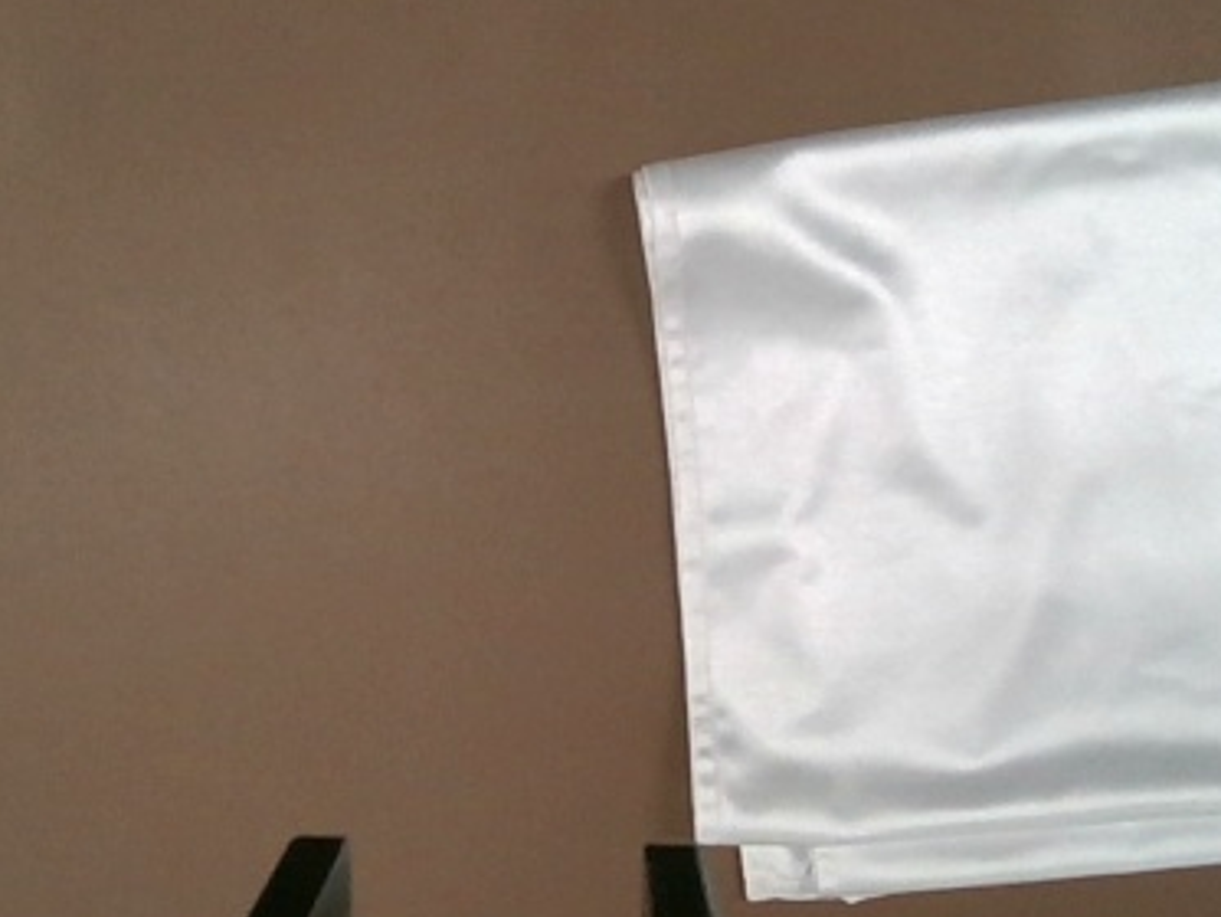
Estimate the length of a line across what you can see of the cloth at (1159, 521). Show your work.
True span ≈ 35.0 cm
Edge pixels: (1121, 98), (1191, 861)
Span in the image = √((1191 − 1121)² + (861 − 98)²) = 766 px
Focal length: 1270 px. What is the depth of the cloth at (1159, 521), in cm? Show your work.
Depth = focal length × true span / span in the image = 1270 × 35.0 / 766 = 58.0 cm
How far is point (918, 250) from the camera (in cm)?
58.0
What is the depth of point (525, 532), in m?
0.604
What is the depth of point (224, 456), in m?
0.613
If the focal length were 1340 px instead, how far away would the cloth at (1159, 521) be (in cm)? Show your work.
Depth = focal length × true span / span in the image = 1340 × 35.0 / 766 = 61.2 cm
